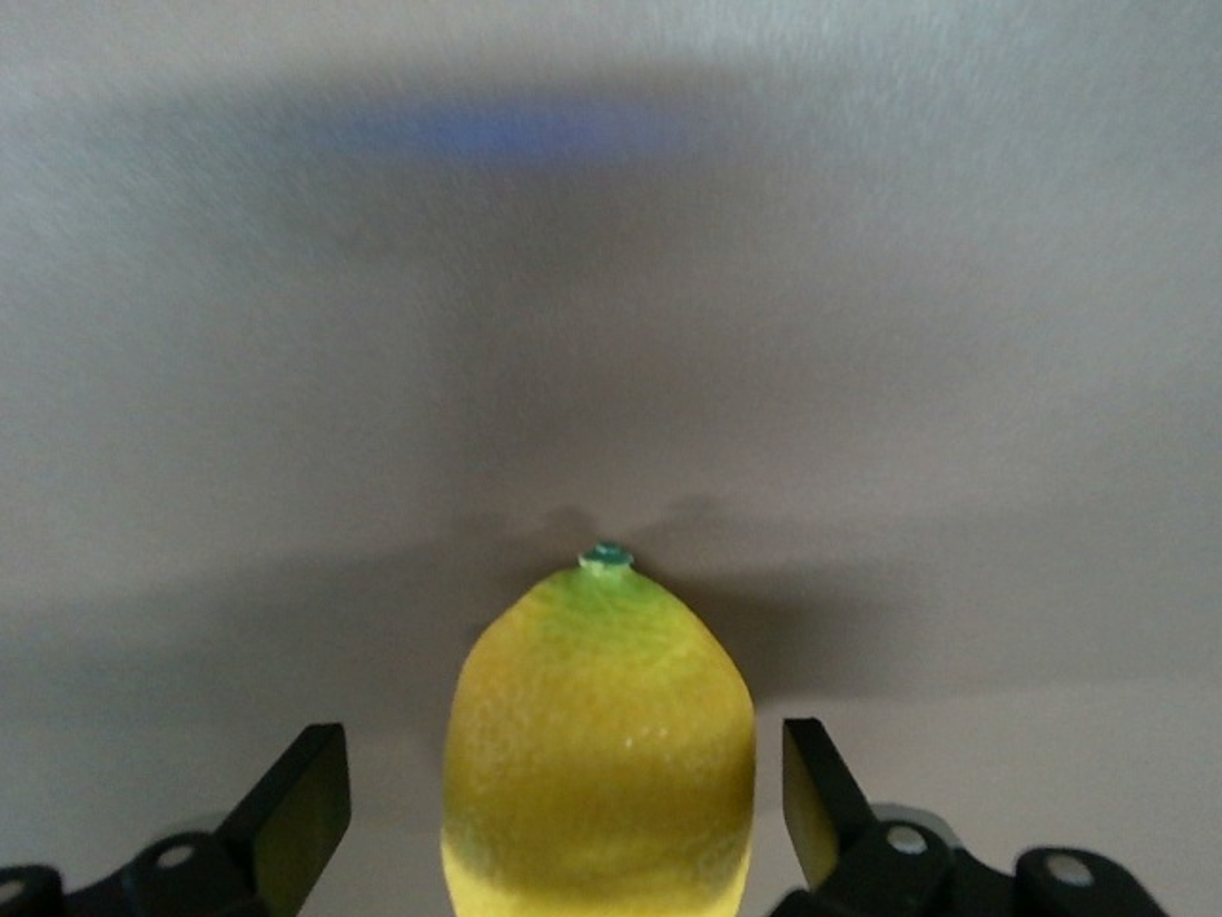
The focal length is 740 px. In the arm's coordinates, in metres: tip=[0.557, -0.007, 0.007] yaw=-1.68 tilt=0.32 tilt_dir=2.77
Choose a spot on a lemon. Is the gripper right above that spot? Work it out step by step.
Lemon: pixel (602, 747)
Going straight down, the gripper lands at: (572, 702)
Offset right in the picture ≈ 0.012 m
Offset up in the picture ≈ 0.028 m (as if seen from straight overhead; perspective puts the point's pixel below the landing spot)
Picture right, in the arm's axes = (cos(yaw), sin(yaw)) = (cos(-1.68), sin(-1.68)) = (-0.109, -0.994)
Picture up, in the arm's axes = (-sin(yaw), cos(yaw)) = (0.994, -0.109)
Move = offset right × picture right + offset up × picture up = 0.012 × (-0.109, -0.994) + 0.028 × (0.994, -0.109) = (0.027, -0.015) m
New position = tip + move = (0.557, -0.007) + (0.027, -0.015) = (0.584, -0.022) m
Length of the move = √(0.027² + (-0.015)²) = 0.031 m
Lined up (within 0.02 m)? 0.031 ≥ 0.02, so no
